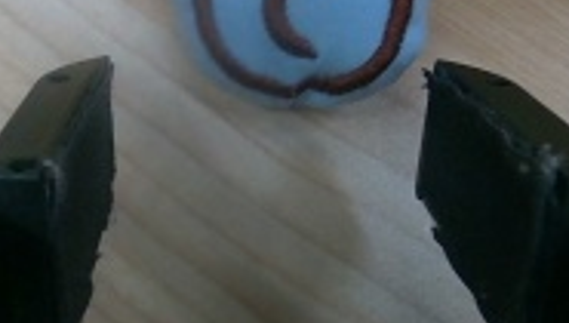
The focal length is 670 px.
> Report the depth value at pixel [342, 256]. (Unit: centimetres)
about 12.4cm
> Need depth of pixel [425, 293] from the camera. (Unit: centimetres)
about 12.7cm
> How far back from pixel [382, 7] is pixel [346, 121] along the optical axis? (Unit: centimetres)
about 2.5cm
